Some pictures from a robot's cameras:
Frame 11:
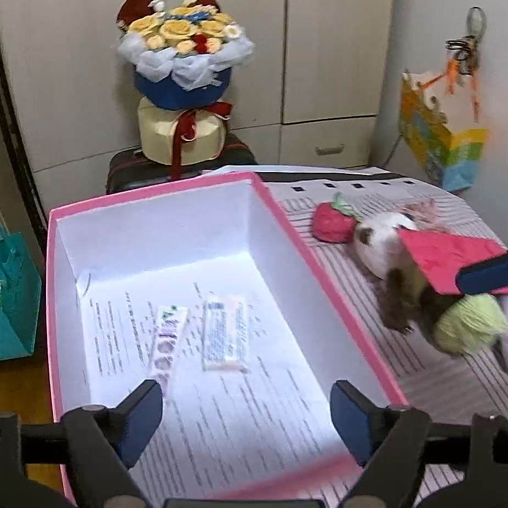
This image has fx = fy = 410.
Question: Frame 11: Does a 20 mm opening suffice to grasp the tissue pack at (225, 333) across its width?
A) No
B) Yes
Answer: A

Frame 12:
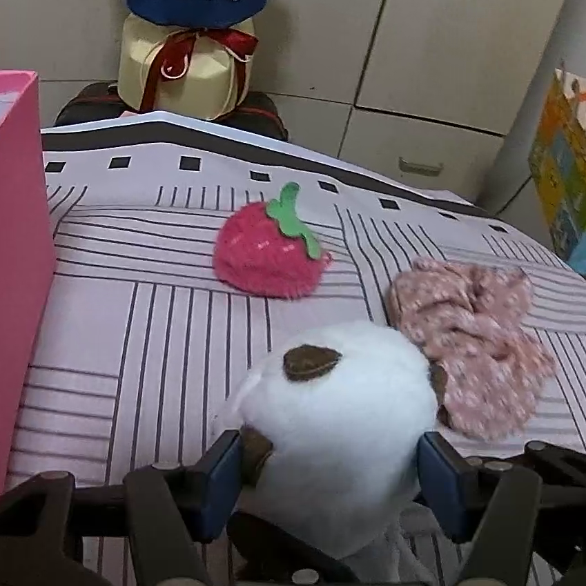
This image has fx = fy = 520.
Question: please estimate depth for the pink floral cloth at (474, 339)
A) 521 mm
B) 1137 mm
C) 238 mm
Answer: C

